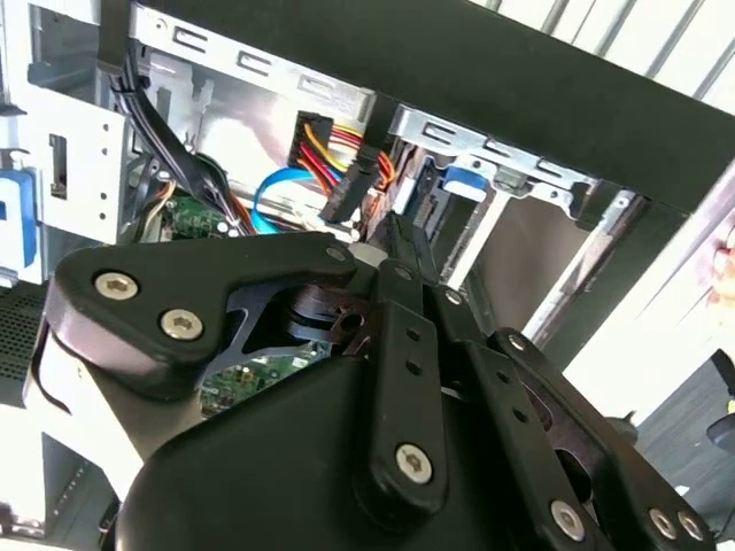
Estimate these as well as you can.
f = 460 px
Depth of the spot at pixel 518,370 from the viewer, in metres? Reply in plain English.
The depth of the spot at pixel 518,370 is 0.112 m.

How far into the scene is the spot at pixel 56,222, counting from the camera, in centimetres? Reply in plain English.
In this image, the depth of the spot at pixel 56,222 is roughly 19.8 cm.

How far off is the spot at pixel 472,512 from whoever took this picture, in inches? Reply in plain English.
From the lens, the spot at pixel 472,512 is about 2.8 in away.

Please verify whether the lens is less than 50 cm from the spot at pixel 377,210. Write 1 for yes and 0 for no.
1

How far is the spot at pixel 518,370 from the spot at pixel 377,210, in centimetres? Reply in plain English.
The vector from the spot at pixel 518,370 to the spot at pixel 377,210 has a length of 16.9 cm.

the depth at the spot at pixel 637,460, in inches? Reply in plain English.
The estimated depth of the spot at pixel 637,460 from the camera is 3.8 in.

